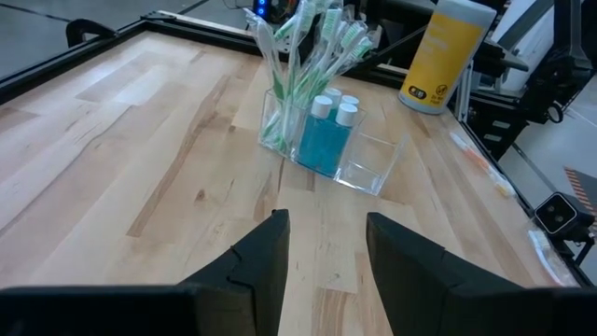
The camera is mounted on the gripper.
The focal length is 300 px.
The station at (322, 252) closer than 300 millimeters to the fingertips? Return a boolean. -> true
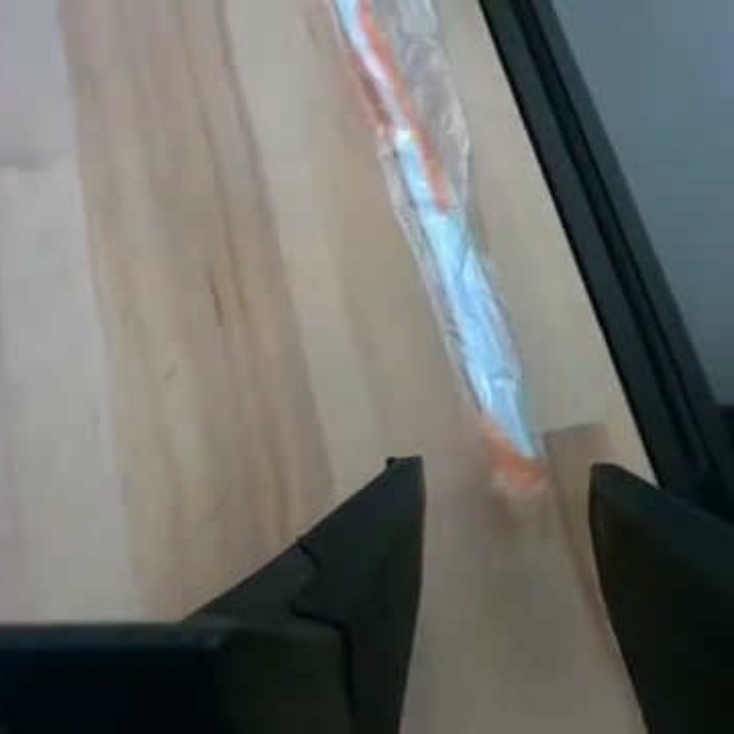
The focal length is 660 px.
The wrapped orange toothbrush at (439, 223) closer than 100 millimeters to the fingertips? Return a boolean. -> true
